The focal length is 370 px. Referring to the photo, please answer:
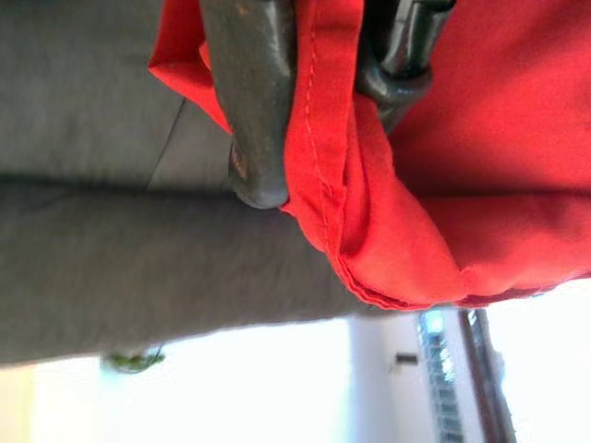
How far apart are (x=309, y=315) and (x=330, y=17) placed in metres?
0.565

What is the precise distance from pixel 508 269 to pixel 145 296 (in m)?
0.432

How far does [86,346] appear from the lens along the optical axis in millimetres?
415

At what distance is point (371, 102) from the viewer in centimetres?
6.2

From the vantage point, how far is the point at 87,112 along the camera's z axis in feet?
1.356

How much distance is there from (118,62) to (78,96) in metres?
0.061

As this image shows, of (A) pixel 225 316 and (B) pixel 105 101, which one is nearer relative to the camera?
(B) pixel 105 101

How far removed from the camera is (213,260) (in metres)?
0.491

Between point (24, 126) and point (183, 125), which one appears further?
point (183, 125)

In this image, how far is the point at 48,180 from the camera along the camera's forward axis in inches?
16.30

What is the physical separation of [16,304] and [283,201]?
42.7 centimetres

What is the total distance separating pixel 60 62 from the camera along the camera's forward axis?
393 millimetres

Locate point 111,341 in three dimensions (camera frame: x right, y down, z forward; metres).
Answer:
(-0.221, 0.143, 0.428)

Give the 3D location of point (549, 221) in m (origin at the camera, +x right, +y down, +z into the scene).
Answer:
(0.068, 0.000, 0.098)

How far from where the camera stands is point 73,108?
1.328ft

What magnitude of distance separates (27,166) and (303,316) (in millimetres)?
419

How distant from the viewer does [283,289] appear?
54.9 centimetres

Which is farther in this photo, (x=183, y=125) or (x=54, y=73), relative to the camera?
(x=183, y=125)

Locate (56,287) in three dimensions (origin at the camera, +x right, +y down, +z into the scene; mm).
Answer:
(-265, 72, 397)

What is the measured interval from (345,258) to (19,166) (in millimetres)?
459

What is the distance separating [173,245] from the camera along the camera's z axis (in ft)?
1.534
